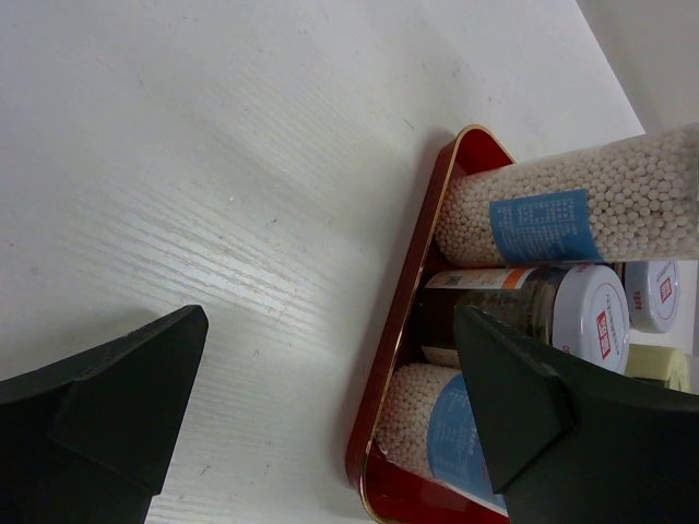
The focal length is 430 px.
Out of the spot at (406, 364) and the table located at (217, 164), which one is the farther away? The spot at (406, 364).
Out of the spot at (198, 491) and the spot at (20, 229), which one is the farther away? The spot at (198, 491).
Out of the spot at (648, 285) and the spot at (102, 428), which one is the farther away? The spot at (648, 285).
Estimate how far the dark brownish jar located at (493, 304) lies from the table located at (217, 164) in the physical scene. Measure in millimeters. 144 mm.
What depth does the camera see the dark brownish jar located at (493, 304) at (millimeters)? 208 mm.
how far away is the spot at (406, 364) from the spot at (20, 229)
Measure in millimeters. 190 mm.
